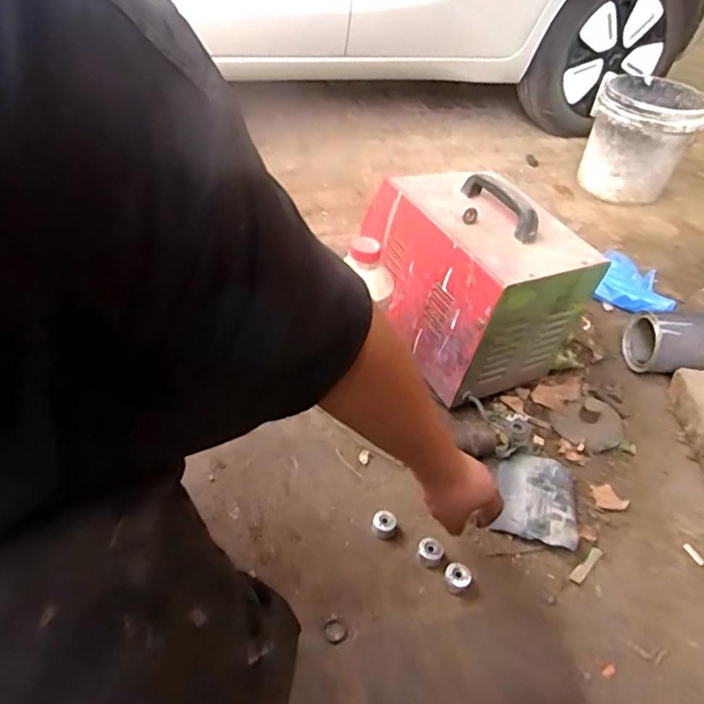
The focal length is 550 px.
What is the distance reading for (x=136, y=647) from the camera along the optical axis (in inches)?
8.09

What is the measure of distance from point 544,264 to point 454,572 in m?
0.414

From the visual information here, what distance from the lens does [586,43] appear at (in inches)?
64.22

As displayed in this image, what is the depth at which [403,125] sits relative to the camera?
1826 millimetres

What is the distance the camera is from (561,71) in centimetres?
166.7

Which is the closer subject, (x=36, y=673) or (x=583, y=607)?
(x=36, y=673)

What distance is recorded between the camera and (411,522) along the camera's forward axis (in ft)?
2.364

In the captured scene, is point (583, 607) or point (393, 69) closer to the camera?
point (583, 607)

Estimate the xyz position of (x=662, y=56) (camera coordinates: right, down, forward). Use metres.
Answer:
(0.964, -0.917, 1.721)

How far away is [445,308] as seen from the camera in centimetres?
81.8

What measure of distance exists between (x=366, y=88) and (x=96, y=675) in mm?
2142

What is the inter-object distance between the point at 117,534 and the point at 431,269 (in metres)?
0.656

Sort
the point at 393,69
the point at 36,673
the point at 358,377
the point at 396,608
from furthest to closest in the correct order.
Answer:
the point at 393,69 > the point at 396,608 > the point at 358,377 > the point at 36,673

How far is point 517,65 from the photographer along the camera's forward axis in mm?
1627

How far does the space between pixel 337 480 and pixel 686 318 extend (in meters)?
0.638

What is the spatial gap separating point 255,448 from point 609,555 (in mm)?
492

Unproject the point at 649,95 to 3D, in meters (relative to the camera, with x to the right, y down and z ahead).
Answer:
(0.762, -0.656, 1.416)

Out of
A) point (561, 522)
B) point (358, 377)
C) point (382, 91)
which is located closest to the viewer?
point (358, 377)

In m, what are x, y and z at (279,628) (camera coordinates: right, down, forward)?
(-0.034, 0.129, 0.258)

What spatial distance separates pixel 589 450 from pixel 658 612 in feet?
0.812

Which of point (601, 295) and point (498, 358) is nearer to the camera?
point (498, 358)

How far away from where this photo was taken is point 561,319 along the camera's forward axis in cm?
83.3

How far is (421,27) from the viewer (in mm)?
1466
